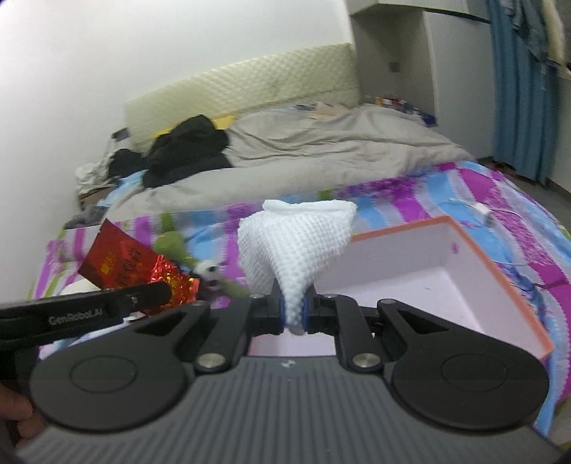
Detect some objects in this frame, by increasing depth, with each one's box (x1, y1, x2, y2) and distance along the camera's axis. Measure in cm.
white storage box: [250, 216, 554, 359], 44.9 cm
white power adapter: [470, 202, 494, 227], 49.5 cm
green plush toy: [152, 231, 250, 297], 65.8 cm
gray blanket: [107, 105, 471, 221], 101.2 cm
black jacket: [143, 115, 232, 187], 104.7 cm
white wardrobe: [346, 0, 495, 158], 132.2 cm
cream padded headboard: [125, 44, 359, 151], 171.5 cm

